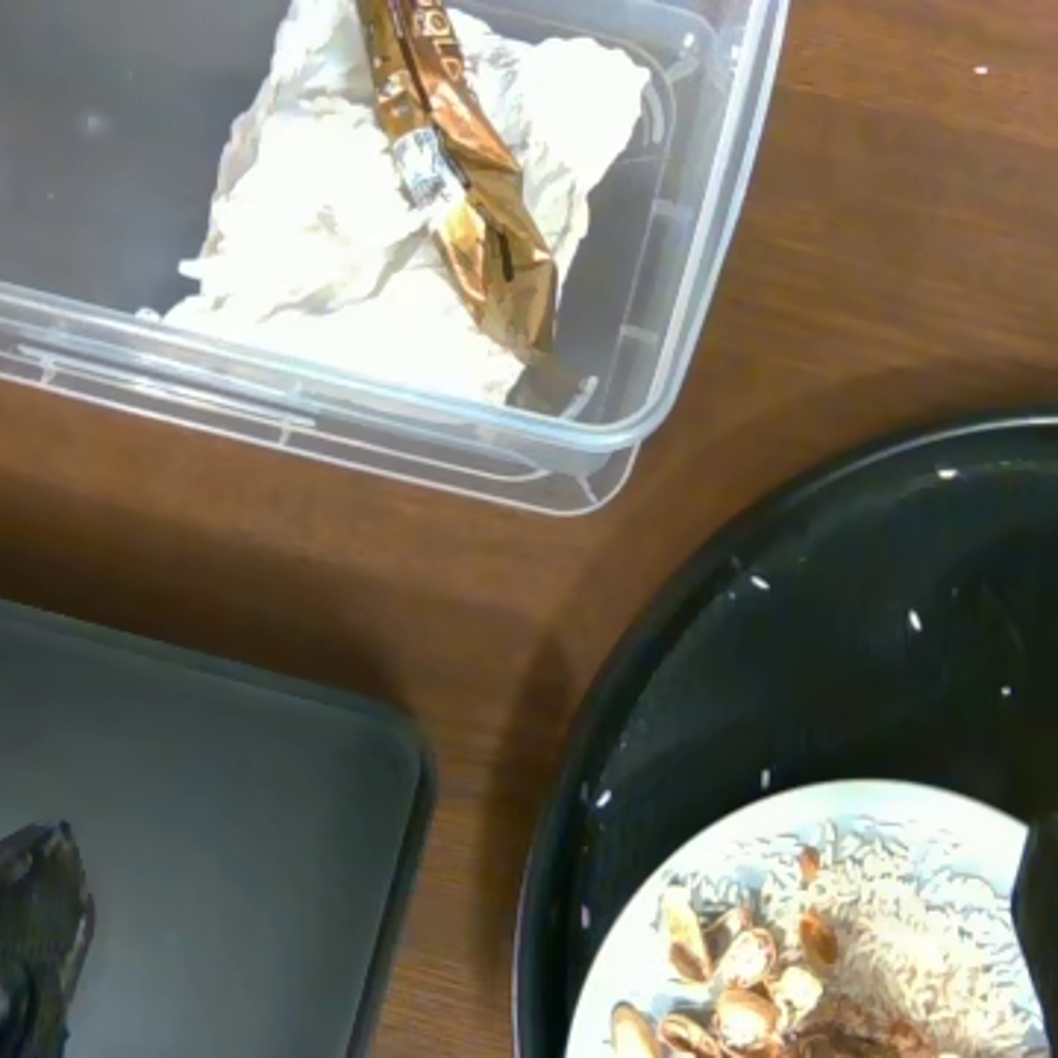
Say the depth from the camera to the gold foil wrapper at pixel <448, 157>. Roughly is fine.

Maybe 297 mm.

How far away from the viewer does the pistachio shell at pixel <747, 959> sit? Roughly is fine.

Roughly 293 mm from the viewpoint.

